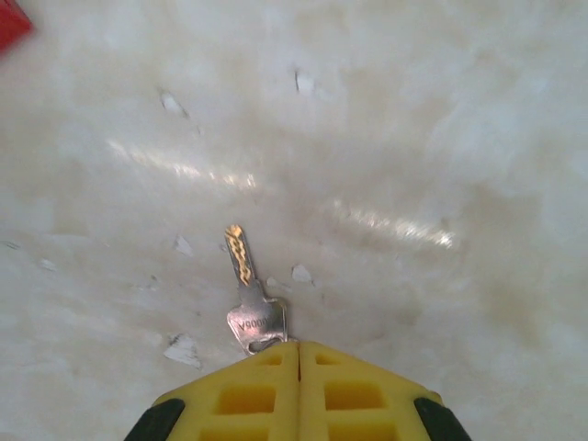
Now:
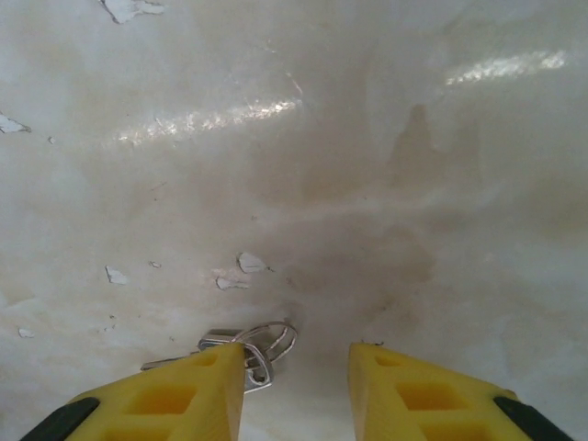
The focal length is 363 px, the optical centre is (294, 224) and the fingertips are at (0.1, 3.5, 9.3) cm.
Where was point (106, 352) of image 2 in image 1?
[123, 308]
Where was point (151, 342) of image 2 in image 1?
[178, 311]
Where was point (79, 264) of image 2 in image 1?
[151, 223]
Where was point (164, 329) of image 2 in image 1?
[198, 304]
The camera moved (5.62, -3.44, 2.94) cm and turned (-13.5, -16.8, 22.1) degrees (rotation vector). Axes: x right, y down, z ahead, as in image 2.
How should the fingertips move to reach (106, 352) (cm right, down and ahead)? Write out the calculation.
Same point in image 1: (123, 308)
Lens distortion: small
Without the rotation = (123, 308) rotated by (13.5, 16.8, -22.1) degrees = (265, 252)
Disparity in x = 265 − 106 = 159 px
Pixels from centre = 265 − 294 = -29 px
Depth = (focal length × move right − pixels from centre × move ahead) / disparity = (363 × 5.62 − (-29) × 2.94) / 159 = (2040.06 − (-85.26)) / 159 = 2125.32 / 159 = 13.4 cm
Right of the camera = (x − centre x) × depth / focal length = (106 − 294) × 13.4 / 363 = -6.9 cm
Down from the camera = (y − centre y) × depth / focal length = (352 − 224) × 13.4 / 363 = 4.7 cm
From the fingertips = (right, down, depth) − fingertips = (-6.9, 4.7, 13.4) − (0.1, 3.5, 9.3) = (-7.0, 1.2, 4.1) cm
Between the fingers? no
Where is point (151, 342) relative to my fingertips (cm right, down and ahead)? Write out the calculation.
Same point in image 1: (178, 311)
Lens distortion: small
Without the rotation = (178, 311) rotated by (13.5, 16.8, -22.1) degrees = (310, 238)
Disparity in x = 310 − 151 = 159 px
Pixels from centre = 310 − 294 = 16 px
Depth = (focal length × move right − pixels from centre × move ahead) / disparity = (363 × 5.62 − 16 × 2.94) / 159 = (2040.06 − 47.04) / 159 = 1993.02 / 159 = 12.5 cm
Right of the camera = (x − centre x) × depth / focal length = (151 − 294) × 12.5 / 363 = -4.9 cm
Down from the camera = (y − centre y) × depth / focal length = (342 − 224) × 12.5 / 363 = 4.1 cm
From the fingertips = (right, down, depth) − fingertips = (-4.9, 4.1, 12.5) − (0.1, 3.5, 9.3) = (-5.0, 0.6, 3.2) cm
Between the fingers? no
